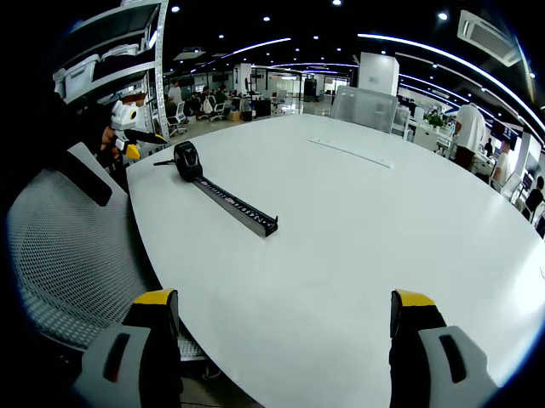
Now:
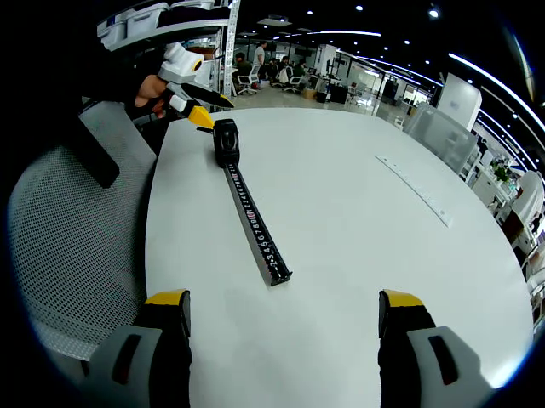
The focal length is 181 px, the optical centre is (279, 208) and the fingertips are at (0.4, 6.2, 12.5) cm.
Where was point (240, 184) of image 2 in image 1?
[211, 186]
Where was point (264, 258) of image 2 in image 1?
[253, 220]
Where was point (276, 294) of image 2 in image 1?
[271, 241]
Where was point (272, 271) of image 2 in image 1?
[263, 224]
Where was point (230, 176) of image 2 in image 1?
[200, 184]
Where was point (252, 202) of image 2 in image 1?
[225, 192]
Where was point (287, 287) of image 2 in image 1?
[278, 234]
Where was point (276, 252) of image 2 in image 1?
[259, 213]
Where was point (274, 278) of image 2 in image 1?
[266, 228]
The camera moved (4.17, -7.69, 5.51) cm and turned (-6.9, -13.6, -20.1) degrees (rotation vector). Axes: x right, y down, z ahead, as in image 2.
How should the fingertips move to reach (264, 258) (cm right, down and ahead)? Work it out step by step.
Match in image 1: (253, 220)
Lens distortion: small
Without the rotation = (253, 220) rotated by (6.9, 13.6, 20.1) degrees = (297, 196)
Shift in y = 196 − 258 = -62 px
Pixels from centre = 196 − 208 = -12 px
Depth = (focal length × move down − pixels from centre × move ahead) / shift = (181 × (-7.69) − (-12) × 5.51) / (-62) = (-1391.89 − (-66.12)) / (-62) = -1325.77 / (-62) = 21.4 cm
Right of the camera ≈ -1.8 cm
Down from the camera ≈ 6.1 cm
Offset = (right, down, depth) − fingertips = (-1.8, 6.1, 21.4) − (0.4, 6.2, 12.5) = (-2.2, -0.1, 8.9) cm
Would closing now pinch that exact spot? no
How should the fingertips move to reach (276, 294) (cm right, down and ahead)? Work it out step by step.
Match in image 1: (271, 241)
Lens distortion: too large to triangulate
Depth ≈ 19.0 cm
Right of the camera ≈ -0.4 cm
Down from the camera ≈ 9.8 cm
Offset = (right, down, depth) − fingertips = (-0.4, 9.8, 19.0) − (0.4, 6.2, 12.5) = (-0.8, 3.6, 6.5) cm
Would closing now pinch that exact spot? no
